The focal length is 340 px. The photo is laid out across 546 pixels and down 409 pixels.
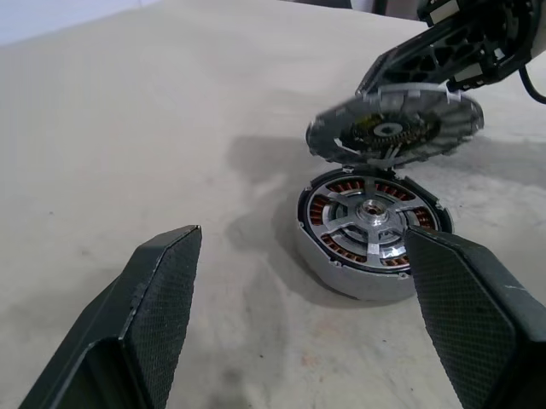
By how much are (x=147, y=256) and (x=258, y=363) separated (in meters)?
0.098

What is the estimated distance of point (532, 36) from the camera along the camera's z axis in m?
0.165

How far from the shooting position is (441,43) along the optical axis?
0.570ft

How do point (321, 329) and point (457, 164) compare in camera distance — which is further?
point (457, 164)

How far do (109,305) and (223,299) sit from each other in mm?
117

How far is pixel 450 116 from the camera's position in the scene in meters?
0.157

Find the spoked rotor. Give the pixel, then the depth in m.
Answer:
(373,216), 0.189 m

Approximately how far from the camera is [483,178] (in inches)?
9.60

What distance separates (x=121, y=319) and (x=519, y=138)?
0.331 meters

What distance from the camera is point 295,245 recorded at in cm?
20.5

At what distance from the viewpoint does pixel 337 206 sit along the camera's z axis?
0.645 ft

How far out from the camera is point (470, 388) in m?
0.070

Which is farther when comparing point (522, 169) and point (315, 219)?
point (522, 169)

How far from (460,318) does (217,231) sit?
6.37 inches

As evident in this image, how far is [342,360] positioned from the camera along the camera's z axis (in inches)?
5.92

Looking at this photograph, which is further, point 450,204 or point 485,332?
point 450,204

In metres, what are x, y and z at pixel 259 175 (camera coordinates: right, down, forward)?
(-0.010, -0.024, 0.259)

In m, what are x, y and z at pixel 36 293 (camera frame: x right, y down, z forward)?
(-0.130, 0.048, 0.183)

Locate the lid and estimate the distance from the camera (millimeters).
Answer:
(394,127), 173 millimeters
